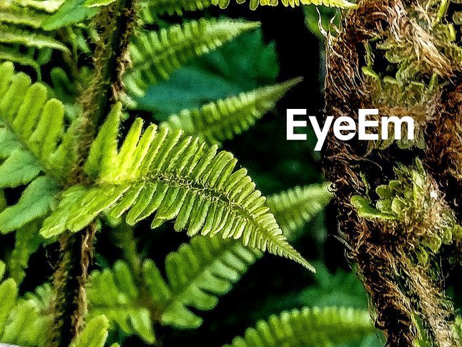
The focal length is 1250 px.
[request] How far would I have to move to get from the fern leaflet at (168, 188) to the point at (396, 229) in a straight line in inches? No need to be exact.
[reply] around 2 in
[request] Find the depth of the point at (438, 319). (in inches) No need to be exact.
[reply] around 12 in
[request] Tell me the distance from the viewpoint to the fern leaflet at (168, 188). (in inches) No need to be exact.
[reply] around 12 in
